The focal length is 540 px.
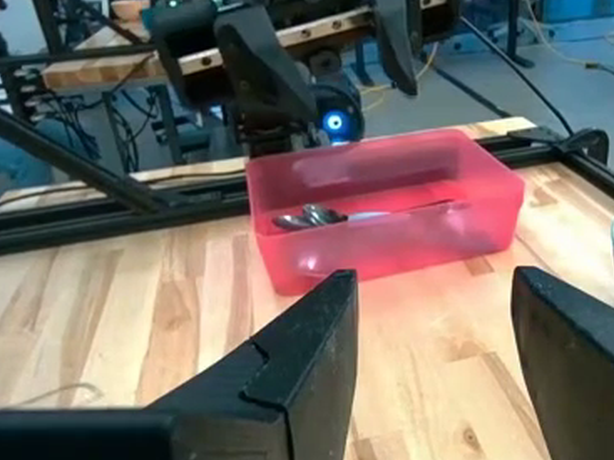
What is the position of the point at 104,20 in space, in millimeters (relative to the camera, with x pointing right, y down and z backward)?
(-582, -612, -1665)

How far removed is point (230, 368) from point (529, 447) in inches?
12.53

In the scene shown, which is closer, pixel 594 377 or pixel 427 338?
pixel 594 377

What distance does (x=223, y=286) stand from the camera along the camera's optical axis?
0.532 metres

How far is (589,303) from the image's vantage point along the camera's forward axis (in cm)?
8.4

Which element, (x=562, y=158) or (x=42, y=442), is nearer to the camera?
(x=42, y=442)

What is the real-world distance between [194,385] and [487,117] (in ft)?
11.058

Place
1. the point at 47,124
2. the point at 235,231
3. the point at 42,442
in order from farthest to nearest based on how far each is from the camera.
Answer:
the point at 47,124 > the point at 235,231 > the point at 42,442

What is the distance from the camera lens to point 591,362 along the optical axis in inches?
2.96

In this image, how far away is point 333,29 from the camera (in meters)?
0.324

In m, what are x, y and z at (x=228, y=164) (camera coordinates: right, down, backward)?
(-0.108, -0.093, -0.793)

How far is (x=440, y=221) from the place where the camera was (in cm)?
48.2

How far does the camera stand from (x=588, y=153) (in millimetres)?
655

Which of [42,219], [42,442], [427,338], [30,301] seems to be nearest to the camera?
[42,442]

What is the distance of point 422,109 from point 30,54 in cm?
232.9

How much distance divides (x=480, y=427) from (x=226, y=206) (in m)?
0.396

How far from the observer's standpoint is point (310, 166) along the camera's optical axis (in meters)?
0.634

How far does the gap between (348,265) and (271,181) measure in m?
0.186

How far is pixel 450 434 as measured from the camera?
0.346 m

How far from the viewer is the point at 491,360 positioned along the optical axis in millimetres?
393

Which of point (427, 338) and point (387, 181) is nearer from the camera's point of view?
point (427, 338)

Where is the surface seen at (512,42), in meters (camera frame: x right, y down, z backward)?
(1.755, -1.607, -4.387)

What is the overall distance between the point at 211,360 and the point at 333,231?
140 mm
